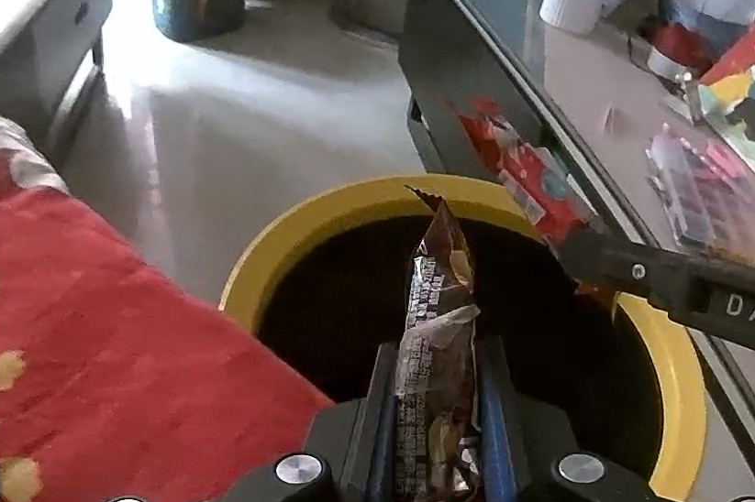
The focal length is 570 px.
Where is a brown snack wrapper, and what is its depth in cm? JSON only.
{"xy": [435, 467], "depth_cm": 9.2}
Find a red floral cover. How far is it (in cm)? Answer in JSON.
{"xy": [195, 405], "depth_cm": 16.2}
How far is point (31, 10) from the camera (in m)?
0.70
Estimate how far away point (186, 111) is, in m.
1.25
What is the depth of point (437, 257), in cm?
12.6
